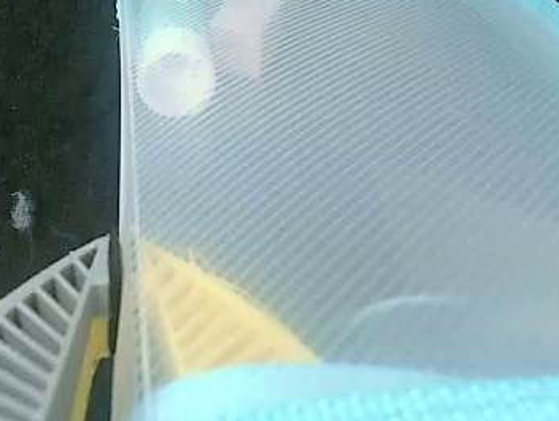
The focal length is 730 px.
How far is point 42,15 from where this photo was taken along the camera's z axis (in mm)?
240

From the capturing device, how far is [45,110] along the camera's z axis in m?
0.239

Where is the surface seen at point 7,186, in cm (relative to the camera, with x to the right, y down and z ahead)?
(-9.0, -0.8, 23.6)

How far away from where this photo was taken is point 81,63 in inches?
9.49

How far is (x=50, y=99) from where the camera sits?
0.239 m

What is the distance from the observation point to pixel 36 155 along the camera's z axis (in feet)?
0.780

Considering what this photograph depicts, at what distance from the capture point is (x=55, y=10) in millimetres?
241

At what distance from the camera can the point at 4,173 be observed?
0.774 ft

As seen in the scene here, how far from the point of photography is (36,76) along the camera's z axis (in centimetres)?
23.9

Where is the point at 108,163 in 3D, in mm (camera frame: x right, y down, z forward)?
(-57, -15, 241)

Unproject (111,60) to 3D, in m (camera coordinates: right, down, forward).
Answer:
(-0.057, -0.051, 0.242)

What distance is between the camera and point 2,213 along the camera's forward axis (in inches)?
9.26
